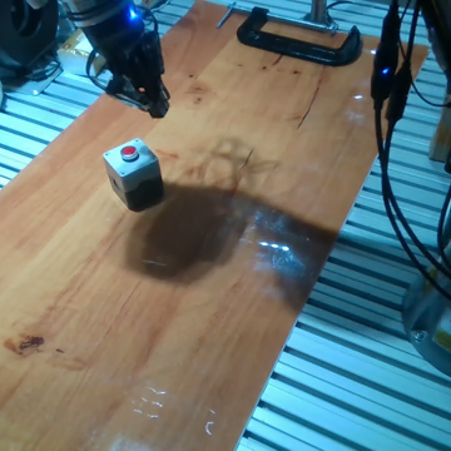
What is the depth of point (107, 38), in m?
0.72
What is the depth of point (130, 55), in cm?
76.7
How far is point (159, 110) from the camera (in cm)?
83.5
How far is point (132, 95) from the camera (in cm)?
77.3
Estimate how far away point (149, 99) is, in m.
0.82
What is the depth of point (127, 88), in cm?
76.3
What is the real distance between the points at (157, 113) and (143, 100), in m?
0.04
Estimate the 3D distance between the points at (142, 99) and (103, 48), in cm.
8.8
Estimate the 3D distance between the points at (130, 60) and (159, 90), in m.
0.08
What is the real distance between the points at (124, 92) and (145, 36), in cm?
9.4
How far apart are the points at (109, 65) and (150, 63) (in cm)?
6.5
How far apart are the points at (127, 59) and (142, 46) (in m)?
0.03
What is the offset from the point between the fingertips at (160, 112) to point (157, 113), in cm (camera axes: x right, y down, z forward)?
-0.3, 0.6, -2.0
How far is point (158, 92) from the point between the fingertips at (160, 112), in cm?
3.3
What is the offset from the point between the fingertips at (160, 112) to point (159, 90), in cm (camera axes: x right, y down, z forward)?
0.1, -2.6, -2.5
